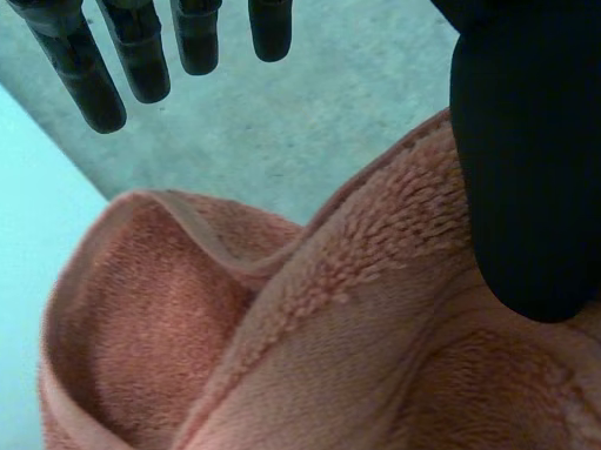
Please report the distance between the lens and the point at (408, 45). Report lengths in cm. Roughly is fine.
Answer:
51 centimeters
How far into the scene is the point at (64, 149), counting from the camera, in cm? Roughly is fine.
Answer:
51 centimeters
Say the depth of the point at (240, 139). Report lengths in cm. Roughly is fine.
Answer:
52 centimeters
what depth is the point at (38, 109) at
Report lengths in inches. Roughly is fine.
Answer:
20 inches
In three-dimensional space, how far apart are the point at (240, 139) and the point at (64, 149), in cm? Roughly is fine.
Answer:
20 centimeters
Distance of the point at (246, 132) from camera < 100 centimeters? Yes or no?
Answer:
Yes
